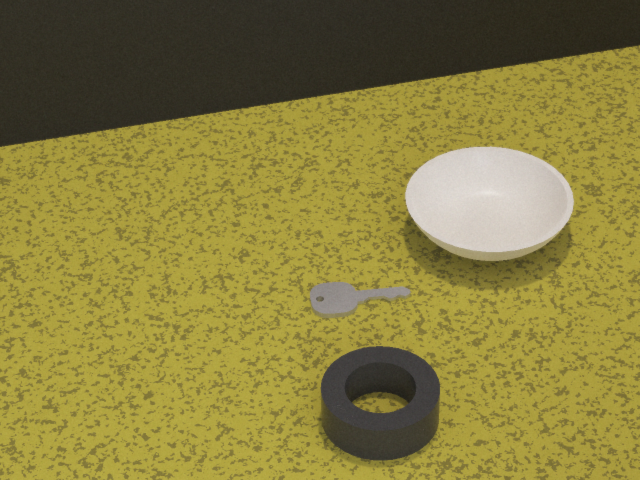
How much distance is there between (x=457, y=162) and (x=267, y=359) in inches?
6.27

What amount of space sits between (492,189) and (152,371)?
0.686 feet

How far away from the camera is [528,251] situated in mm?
886

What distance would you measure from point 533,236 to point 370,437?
16.9 centimetres

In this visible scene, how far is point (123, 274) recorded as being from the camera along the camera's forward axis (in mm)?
903

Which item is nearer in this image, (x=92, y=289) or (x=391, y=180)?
(x=92, y=289)

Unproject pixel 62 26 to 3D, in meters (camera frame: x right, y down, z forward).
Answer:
(-0.134, -0.111, 0.947)

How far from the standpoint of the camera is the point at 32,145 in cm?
98.6

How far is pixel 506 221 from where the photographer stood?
3.032ft

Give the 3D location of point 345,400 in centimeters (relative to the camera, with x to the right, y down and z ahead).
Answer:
(1.1, 7.1, 80.7)

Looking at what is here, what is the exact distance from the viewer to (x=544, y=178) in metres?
0.929

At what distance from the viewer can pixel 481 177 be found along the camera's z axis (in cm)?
94.2

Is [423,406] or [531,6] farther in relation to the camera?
[531,6]

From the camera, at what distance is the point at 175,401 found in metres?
0.835

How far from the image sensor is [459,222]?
3.031ft

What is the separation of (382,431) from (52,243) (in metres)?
0.223

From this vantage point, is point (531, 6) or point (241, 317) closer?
point (241, 317)
